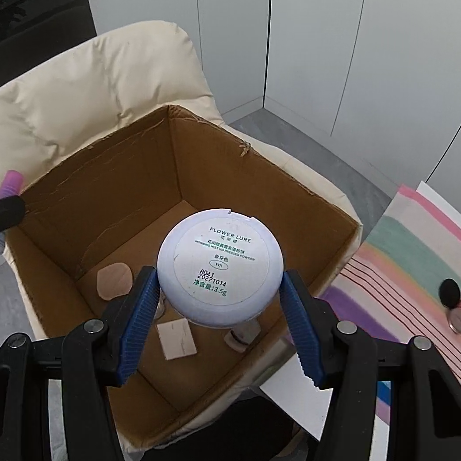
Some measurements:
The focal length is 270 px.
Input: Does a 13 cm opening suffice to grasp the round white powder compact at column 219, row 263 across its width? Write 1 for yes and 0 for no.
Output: 1
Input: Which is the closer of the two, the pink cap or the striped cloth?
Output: pink cap
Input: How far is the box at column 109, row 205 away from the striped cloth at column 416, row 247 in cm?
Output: 54.0
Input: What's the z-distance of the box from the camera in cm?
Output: 40.1
